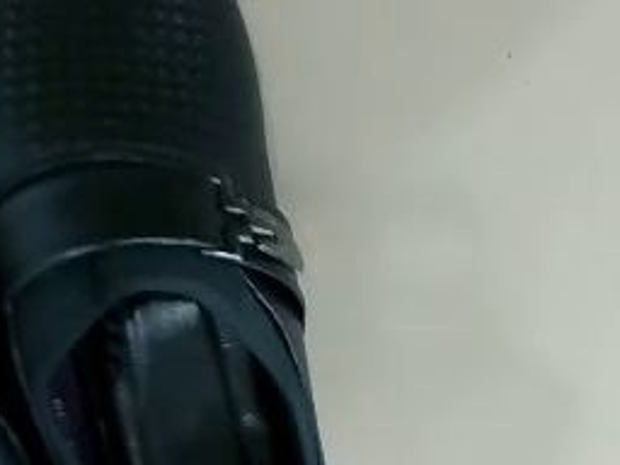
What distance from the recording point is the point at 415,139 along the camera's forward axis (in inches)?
11.68

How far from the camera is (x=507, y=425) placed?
329mm

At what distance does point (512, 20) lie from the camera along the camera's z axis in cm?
29.0

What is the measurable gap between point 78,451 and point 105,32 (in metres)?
0.104

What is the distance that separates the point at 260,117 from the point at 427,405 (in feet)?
0.426

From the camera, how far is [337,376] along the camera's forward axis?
314 millimetres

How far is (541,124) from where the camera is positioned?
0.987ft

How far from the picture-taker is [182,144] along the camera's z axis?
217mm

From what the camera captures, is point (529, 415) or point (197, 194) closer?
point (197, 194)

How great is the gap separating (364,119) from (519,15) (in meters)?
0.065

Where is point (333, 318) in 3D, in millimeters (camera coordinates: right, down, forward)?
(8, 30, 308)

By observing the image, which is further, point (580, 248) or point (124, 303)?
point (580, 248)

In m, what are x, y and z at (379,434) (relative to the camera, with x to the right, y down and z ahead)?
(0.025, 0.075, 0.322)

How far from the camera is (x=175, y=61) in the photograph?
22.4 cm

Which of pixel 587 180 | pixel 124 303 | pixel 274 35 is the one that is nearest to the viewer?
pixel 124 303

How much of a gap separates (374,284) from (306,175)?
0.046 meters

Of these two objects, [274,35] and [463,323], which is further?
[463,323]

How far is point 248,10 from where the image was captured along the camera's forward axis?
0.279 meters

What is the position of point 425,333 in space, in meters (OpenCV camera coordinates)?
(0.041, 0.036, 0.314)

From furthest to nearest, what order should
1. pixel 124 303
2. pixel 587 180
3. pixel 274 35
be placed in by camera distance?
pixel 587 180
pixel 274 35
pixel 124 303

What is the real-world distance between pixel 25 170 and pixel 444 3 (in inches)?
6.06

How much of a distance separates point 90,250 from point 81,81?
0.046m

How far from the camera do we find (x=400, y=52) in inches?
11.37
